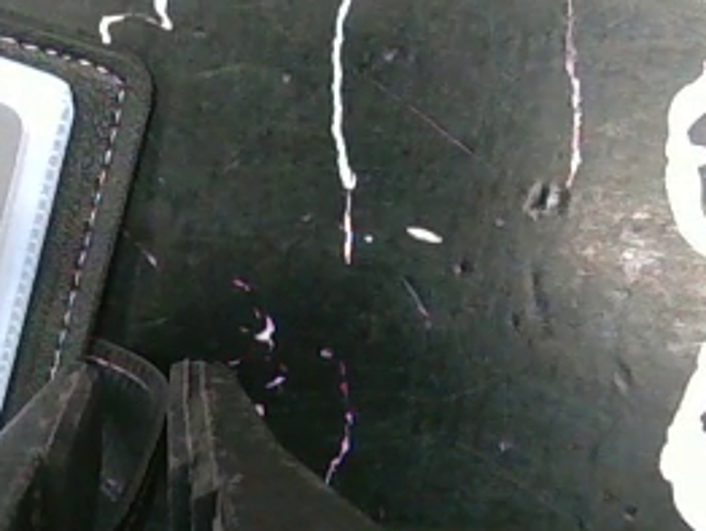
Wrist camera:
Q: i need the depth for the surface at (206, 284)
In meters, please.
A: 0.147
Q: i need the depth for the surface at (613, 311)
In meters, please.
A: 0.142
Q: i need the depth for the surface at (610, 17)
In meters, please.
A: 0.131
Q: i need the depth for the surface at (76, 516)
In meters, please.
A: 0.128
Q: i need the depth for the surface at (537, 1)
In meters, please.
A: 0.132
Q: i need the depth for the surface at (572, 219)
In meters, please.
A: 0.139
